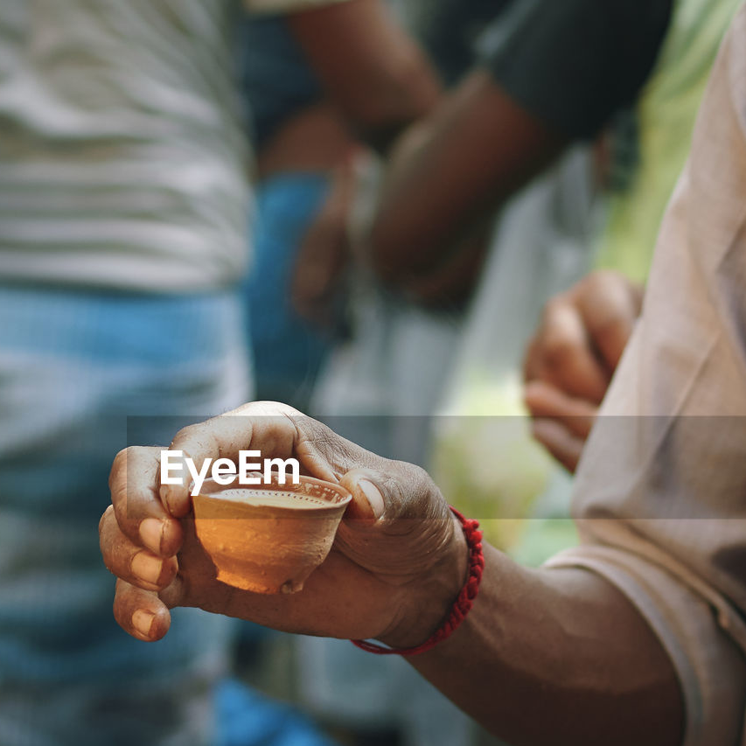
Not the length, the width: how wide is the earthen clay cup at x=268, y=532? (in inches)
2
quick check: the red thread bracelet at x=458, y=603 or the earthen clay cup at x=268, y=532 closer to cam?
earthen clay cup
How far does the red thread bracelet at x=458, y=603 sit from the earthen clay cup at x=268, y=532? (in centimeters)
15
